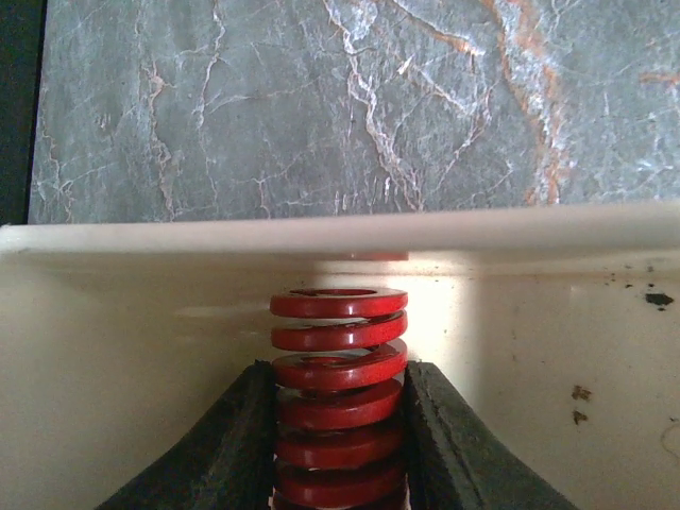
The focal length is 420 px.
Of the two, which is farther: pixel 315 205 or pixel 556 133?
pixel 315 205

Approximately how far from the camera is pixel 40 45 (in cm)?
15.3

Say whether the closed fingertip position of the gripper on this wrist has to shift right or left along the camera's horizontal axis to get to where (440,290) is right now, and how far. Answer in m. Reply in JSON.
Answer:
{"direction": "right", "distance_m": 0.022}

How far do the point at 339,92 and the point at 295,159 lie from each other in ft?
0.07

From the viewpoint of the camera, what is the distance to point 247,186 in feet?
0.40

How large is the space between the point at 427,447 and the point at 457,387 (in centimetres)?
3.2

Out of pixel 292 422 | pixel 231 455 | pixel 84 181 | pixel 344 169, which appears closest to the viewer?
pixel 231 455

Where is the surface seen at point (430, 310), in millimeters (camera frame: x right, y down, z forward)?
(20, 12, 101)

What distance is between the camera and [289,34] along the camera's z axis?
116 millimetres

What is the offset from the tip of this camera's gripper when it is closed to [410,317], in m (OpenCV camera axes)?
(0.015, -0.019, 0.007)

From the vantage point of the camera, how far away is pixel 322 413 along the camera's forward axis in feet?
0.26

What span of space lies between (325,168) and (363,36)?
36mm

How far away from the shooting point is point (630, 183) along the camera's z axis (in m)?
0.09

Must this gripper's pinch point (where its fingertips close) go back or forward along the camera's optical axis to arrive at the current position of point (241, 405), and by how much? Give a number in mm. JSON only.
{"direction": "back", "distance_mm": 24}

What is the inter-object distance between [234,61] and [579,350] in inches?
4.74

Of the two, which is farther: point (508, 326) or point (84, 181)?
point (84, 181)

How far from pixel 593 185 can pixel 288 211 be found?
0.246ft

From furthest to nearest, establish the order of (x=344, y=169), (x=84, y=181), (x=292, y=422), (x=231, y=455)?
(x=84, y=181) > (x=344, y=169) > (x=292, y=422) > (x=231, y=455)

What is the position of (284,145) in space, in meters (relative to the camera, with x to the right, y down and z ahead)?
(-0.018, -0.032, 0.117)

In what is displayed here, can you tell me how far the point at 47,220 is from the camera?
0.15 m

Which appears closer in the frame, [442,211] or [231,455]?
[231,455]

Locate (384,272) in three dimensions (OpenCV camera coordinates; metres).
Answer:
(0.009, 0.003, 0.098)

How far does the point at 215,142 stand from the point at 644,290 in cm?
11.7

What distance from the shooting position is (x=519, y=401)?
0.307 feet

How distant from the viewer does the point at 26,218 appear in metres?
0.16

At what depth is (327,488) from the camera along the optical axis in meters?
0.08

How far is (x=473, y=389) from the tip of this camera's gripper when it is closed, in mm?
29
